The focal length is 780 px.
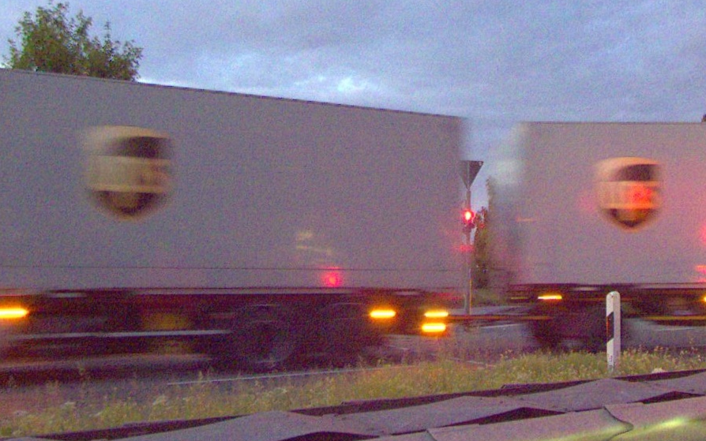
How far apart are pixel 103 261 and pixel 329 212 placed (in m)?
3.35

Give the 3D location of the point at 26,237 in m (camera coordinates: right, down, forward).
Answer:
(-4.21, 0.22, 10.15)

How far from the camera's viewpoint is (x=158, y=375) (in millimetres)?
10734

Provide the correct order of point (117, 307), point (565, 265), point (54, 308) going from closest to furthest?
point (54, 308) → point (117, 307) → point (565, 265)

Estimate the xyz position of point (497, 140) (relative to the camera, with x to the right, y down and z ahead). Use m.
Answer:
(2.41, -1.28, 12.99)

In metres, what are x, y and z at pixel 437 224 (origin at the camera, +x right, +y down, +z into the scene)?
(1.37, 0.07, 12.63)

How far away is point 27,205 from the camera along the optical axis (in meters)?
10.2

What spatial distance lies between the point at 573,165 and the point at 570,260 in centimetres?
163

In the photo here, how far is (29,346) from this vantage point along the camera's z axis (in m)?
10.1

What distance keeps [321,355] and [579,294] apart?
469 cm

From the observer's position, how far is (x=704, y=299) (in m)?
14.3

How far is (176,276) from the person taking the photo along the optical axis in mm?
10880

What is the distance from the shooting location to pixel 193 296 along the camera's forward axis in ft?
38.5

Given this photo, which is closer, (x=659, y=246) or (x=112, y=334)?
(x=112, y=334)

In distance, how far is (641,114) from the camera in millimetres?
14012

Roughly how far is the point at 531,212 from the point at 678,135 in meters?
2.95

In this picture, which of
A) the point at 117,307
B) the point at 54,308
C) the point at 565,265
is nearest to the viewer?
the point at 54,308

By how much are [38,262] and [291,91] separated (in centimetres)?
418

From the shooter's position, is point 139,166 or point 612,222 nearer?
point 139,166

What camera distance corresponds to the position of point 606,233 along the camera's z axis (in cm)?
1359

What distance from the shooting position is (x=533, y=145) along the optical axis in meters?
14.6

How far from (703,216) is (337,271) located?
673cm

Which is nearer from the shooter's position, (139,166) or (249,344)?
(139,166)
